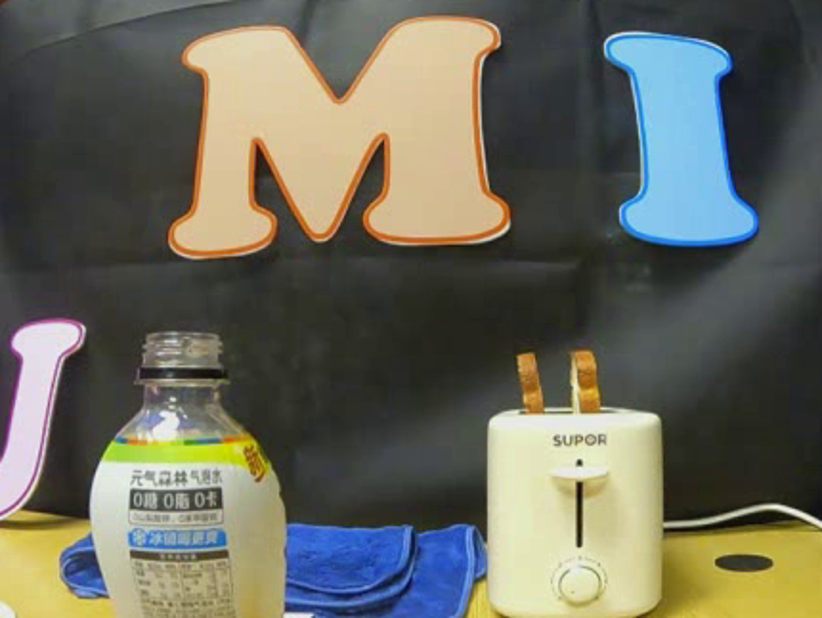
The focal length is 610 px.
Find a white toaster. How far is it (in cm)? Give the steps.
Pixel: (572, 462)
Endpoints: (488, 514), (662, 514)
Span in pixels = 662 - 488 = 174 px
Actual span ≈ 12.2 cm
Depth = focal length × actual span / span in pixels = 610 × 12.2 / 174 = 42.8 cm
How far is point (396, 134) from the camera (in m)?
0.600
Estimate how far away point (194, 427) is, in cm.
17.1
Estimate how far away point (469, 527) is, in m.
0.614
